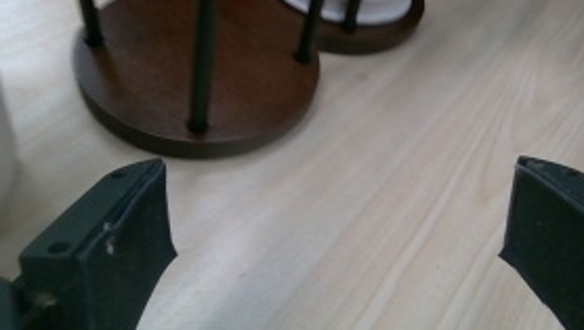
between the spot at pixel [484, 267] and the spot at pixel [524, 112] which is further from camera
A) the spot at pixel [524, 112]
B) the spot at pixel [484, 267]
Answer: A
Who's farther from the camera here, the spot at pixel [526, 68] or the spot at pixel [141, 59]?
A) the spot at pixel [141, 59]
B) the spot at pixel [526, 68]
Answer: B
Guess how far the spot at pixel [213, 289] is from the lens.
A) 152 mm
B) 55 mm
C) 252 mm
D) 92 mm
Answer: A
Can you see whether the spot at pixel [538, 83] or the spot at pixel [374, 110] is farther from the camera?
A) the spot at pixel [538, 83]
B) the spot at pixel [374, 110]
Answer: A
